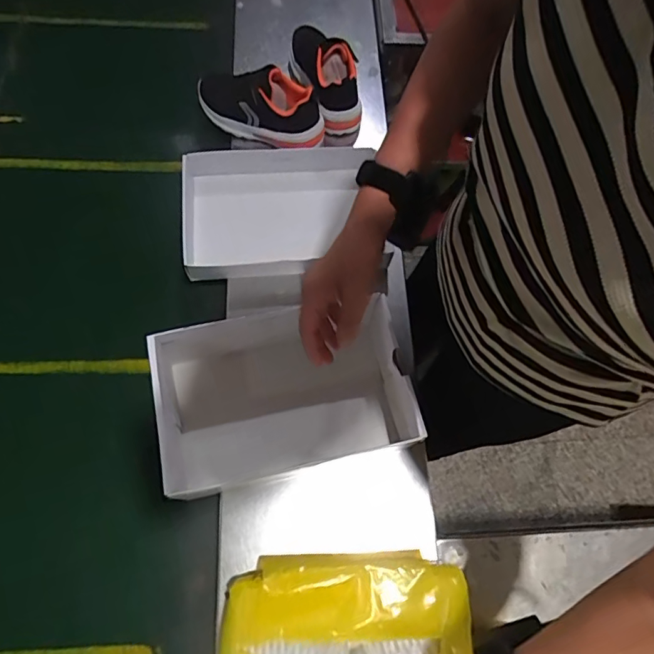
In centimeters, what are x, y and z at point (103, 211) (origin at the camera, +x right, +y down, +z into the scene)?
(-38.8, -20.1, 84.4)

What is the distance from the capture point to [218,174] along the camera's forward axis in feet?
2.518

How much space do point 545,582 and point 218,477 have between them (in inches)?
17.03

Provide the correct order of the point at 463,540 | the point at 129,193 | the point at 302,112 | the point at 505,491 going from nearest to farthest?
the point at 463,540, the point at 302,112, the point at 129,193, the point at 505,491

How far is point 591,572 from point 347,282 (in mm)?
489

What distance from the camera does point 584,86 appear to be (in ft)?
0.854

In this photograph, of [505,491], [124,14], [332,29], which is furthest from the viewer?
[505,491]

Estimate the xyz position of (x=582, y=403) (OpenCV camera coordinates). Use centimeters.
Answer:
(25.5, 7.6, 48.3)

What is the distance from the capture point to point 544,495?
1371mm

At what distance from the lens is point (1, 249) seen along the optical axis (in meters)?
0.825

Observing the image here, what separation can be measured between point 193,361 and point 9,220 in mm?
433

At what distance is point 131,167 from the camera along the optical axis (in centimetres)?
80.5

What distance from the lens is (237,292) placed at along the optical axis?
73.4 cm

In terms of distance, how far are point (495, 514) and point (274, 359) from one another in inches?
38.94

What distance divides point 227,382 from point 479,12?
502 mm

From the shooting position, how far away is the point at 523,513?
1.350 meters

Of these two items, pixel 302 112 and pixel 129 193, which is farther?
pixel 129 193

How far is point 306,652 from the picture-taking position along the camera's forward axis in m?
0.516

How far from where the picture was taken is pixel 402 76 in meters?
1.122

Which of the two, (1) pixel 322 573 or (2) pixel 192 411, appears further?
(2) pixel 192 411

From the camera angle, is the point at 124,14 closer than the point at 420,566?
No

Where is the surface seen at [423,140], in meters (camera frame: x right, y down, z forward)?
(0.087, -0.169, 0.438)

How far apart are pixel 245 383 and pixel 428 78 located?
1.405ft
